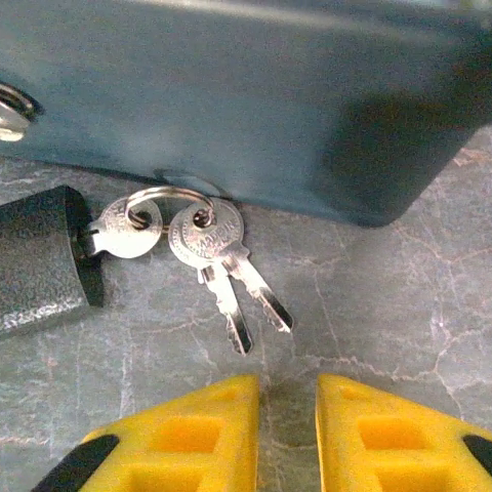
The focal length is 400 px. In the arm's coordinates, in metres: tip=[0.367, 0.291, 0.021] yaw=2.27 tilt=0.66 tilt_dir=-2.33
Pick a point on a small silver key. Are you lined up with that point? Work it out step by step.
Small silver key: at (125, 228)
Going straight down, the gripper lands at: (290, 391)
Gap right in the image ≈ -0.040 m
Gap up in the image ≈ 0.038 m
Image right, in the arm's axes = (cos(yaw), sin(yaw)) = (cos(2.27), sin(2.27)) = (-0.644, 0.765)
Image up, in the arm's axes = (-sin(yaw), cos(yaw)) = (-0.765, -0.644)
Move = gap right × image right + gap up × image up = -0.040 × (-0.644, 0.765) + 0.038 × (-0.765, -0.644) = (-0.003, -0.055) m
Target = tip + move = (0.367, 0.291) + (-0.003, -0.055) = (0.364, 0.236) m
Distance to move = √((-0.003)² + (-0.055)²) = 0.055 m
Lined up (within 0.02 m)? 0.055 ≥ 0.02, so no
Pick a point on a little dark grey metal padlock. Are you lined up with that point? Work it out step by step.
Little dark grey metal padlock: at (23, 261)
Going straight down, the gripper lands at: (290, 391)
Gap right in the image ≈ -0.062 m
Gap up in the image ≈ 0.030 m
Image right, in the arm's axes = (cos(yaw), sin(yaw)) = (cos(2.27), sin(2.27)) = (-0.644, 0.765)
Image up, in the arm's axes = (-sin(yaw), cos(yaw)) = (-0.765, -0.644)
Move = gap right × image right + gap up × image up = -0.062 × (-0.644, 0.765) + 0.030 × (-0.765, -0.644) = (0.017, -0.067) m
Target = tip + move = (0.367, 0.291) + (0.017, -0.067) = (0.384, 0.224) m
Distance to move = √(0.017² + (-0.067)²) = 0.069 m
Lined up (within 0.02 m)? 0.069 ≥ 0.02, so no
